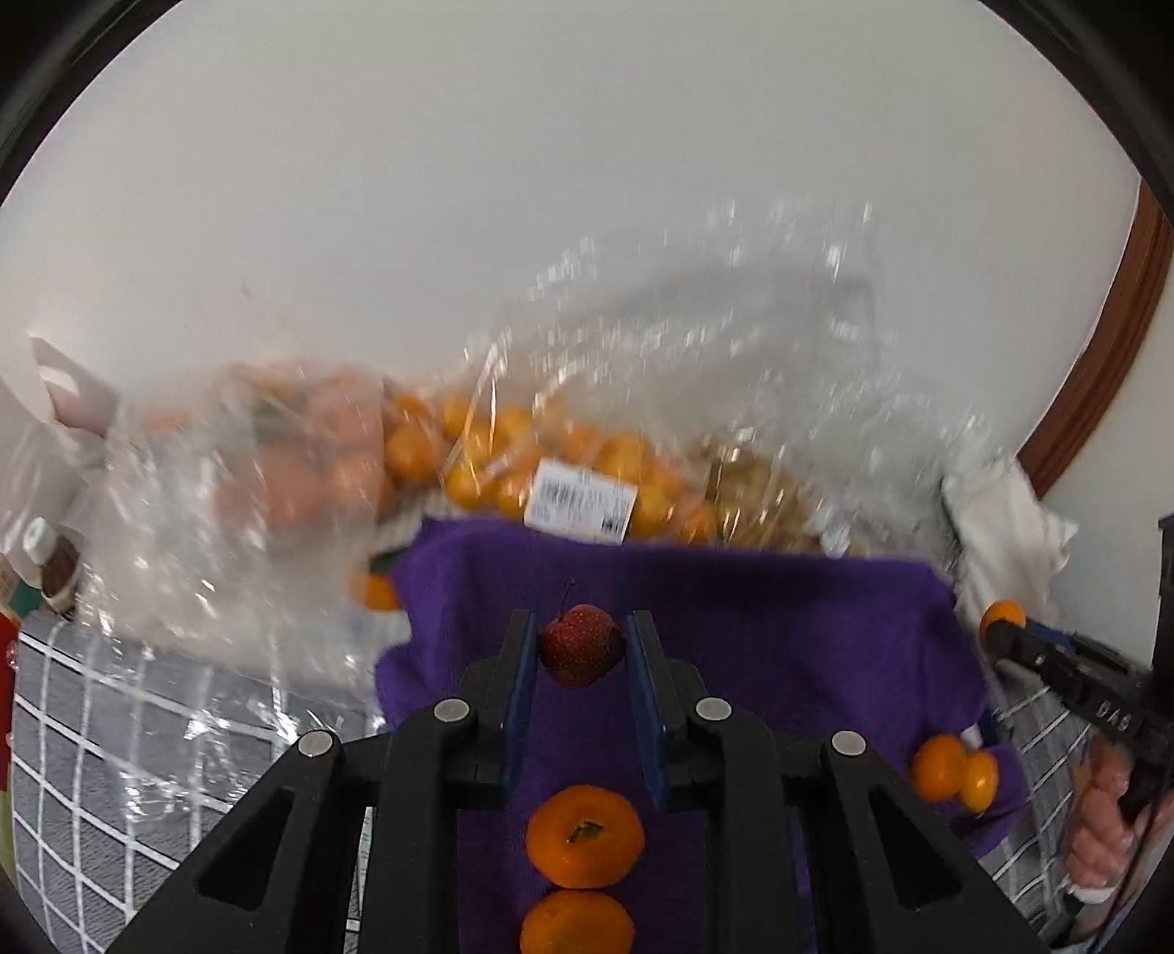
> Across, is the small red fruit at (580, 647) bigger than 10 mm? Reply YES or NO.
YES
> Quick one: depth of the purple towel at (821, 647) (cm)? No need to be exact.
Its depth is about 24 cm.
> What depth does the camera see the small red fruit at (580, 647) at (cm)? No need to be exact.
It's 11 cm away.
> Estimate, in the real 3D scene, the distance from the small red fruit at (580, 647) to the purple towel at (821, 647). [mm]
About 196 mm, straight-line.
